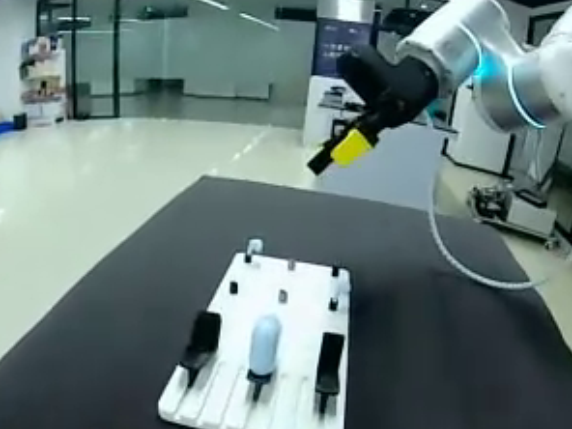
**Estimate the true distance between the spot at (252, 217) and the case @ (267, 343). Report lengths in m.**
0.41 metres

**Estimate the distance between the camera and the case @ (267, 343). Report lengths in m.**
0.33 metres

**How far is it from the spot at (441, 33) over to the spot at (207, 26) in m?**
5.02 metres

**What distance is the spot at (252, 217) from the camera at in m?**
0.73 metres

**Quick one: depth of the spot at (207, 26) in m?**
4.81 metres

**I'd like the distance from the camera to the spot at (178, 22). Report lengths in m.**
4.85 metres

**Find which of the spot at (288, 93) and the spot at (441, 33) lies farther from the camera.**
the spot at (288, 93)

**What is the distance between the spot at (288, 93) and the spot at (178, 22), measured point to point in m?**
1.78 metres

